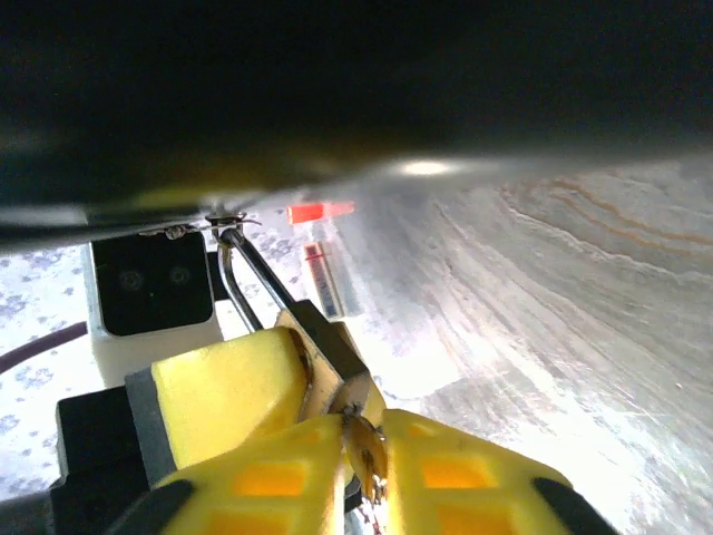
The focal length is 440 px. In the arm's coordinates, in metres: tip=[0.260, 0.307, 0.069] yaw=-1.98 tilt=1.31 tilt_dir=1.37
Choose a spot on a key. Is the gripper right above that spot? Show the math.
Key: at (362, 440)
Where the gripper would land: (574, 375)
Gap right in the picture ≈ 0.001 m
Gap up in the picture ≈ -0.001 m
Picture right, in the arm's axes = (cos(yaw), sin(yaw)) = (cos(-1.98), sin(-1.98)) = (-0.398, -0.917)
Picture up, in the arm's axes = (-sin(yaw), cos(yaw)) = (0.917, -0.398)
Move = gap right · picture right + gap up · picture up = 0.001 · (-0.398, -0.917) + (-0.001) · (0.917, -0.398) = (-0.001, -0.001) m
Target = tip + move = (0.260, 0.307) + (-0.001, -0.001) = (0.259, 0.306) m
Length of the move = √((-0.001)² + (-0.001)²) = 0.001 m
Lined up (within 0.02 m)? 0.001 < 0.02, so yes
